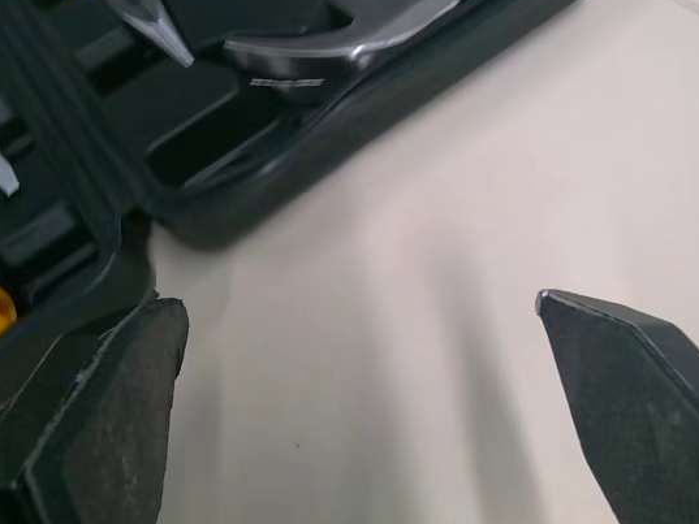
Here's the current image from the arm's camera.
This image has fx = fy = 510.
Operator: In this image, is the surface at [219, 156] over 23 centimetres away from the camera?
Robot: no
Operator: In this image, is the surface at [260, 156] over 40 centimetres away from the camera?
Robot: no
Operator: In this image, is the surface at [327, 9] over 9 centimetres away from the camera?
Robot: yes
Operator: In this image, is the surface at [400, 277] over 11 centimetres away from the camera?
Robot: yes
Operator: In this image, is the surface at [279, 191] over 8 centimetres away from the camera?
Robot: yes
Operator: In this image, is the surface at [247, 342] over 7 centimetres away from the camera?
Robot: yes
